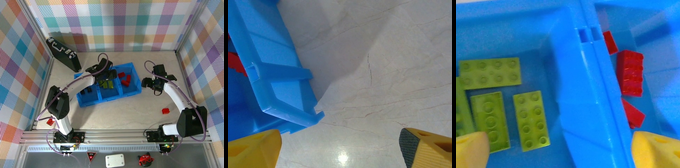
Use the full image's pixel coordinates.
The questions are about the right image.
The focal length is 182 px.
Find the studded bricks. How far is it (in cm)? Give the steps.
Location: (532, 119)
Endpoints: (526, 92), (536, 148)
Size in the image = √((536 - 526)² + (148 - 92)²) = 57 px
Physical size ≈ 6.3 cm
Distance from the camera = focal length · physical size / size in the image = 182 · 6.3 / 57 = 20.1 cm
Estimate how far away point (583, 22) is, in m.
0.143
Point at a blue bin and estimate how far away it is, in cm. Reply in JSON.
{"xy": [591, 101], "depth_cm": 14.6}
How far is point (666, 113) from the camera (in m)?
0.260
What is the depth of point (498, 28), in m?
0.149
